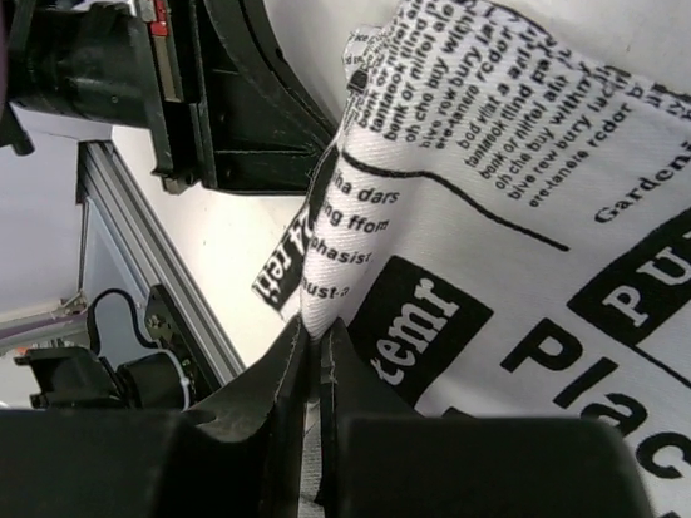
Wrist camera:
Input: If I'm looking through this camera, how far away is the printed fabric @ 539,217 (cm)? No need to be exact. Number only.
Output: 15
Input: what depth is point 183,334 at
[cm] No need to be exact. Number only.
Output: 47
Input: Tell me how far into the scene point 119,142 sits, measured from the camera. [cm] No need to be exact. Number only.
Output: 53
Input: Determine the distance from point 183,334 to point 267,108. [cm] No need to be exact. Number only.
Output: 30
